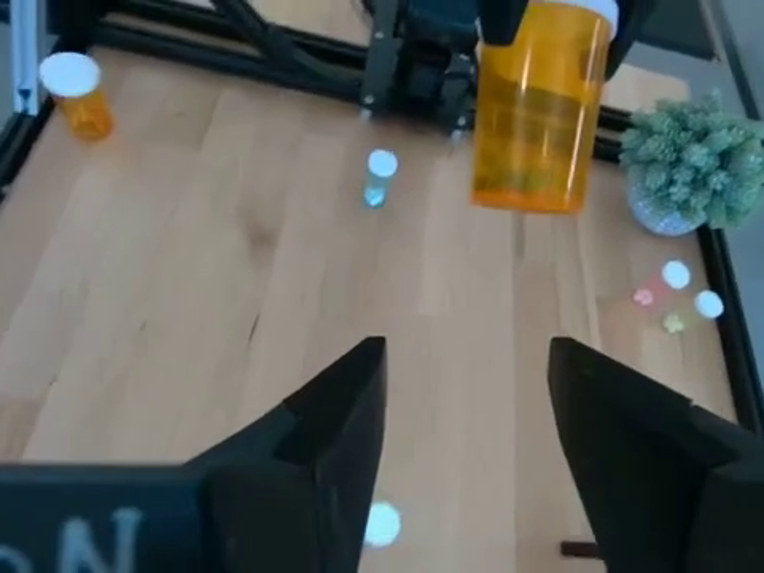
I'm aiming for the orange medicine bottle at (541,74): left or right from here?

Looks like right.

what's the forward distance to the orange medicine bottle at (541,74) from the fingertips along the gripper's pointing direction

Around 8.1 centimeters forward.

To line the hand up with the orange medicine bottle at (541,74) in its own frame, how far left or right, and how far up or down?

It's 2.9 centimeters right and 6.2 centimeters up in the gripper's frame.

